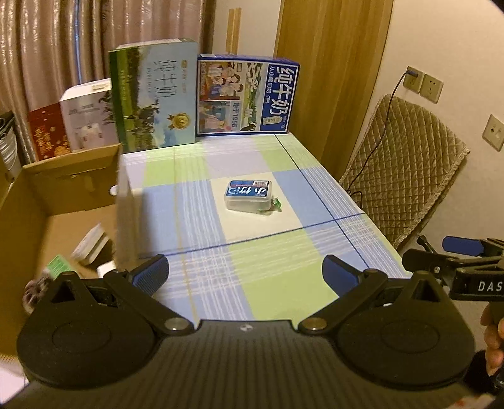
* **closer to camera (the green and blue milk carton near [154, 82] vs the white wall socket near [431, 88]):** the green and blue milk carton
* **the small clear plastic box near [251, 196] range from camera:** 42 centimeters
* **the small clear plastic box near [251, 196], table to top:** 5 centimeters
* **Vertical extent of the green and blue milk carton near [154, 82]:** 27 centimeters
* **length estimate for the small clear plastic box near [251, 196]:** 9 centimeters
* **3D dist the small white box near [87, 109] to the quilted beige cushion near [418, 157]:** 101 centimeters
